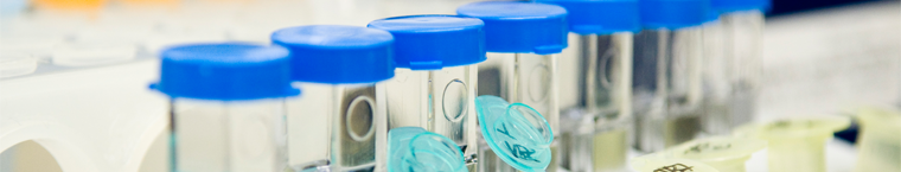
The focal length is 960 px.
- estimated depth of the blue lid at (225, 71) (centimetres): 12.6
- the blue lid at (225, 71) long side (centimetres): 1.7
